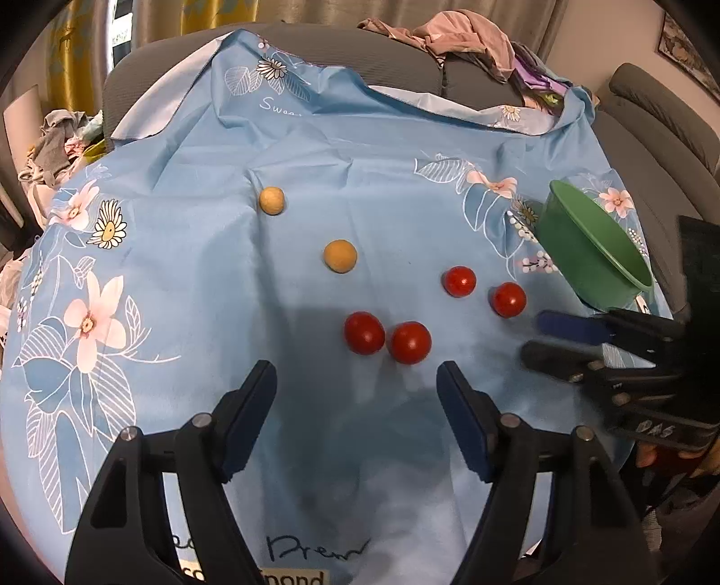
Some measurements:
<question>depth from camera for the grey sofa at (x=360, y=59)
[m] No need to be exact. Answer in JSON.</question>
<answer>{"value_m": 0.41}</answer>
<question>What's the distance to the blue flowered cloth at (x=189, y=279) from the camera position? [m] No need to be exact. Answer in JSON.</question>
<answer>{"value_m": 0.19}</answer>
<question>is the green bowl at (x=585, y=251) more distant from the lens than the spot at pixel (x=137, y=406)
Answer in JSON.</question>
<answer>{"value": true}</answer>
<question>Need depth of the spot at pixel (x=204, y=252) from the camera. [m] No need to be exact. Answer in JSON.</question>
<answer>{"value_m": 0.19}</answer>
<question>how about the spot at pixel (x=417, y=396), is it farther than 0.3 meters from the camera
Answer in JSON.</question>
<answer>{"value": false}</answer>
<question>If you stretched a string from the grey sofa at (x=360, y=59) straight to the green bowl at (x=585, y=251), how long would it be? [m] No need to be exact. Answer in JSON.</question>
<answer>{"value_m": 0.53}</answer>
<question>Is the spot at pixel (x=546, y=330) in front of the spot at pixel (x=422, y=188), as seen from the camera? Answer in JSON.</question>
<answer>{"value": true}</answer>
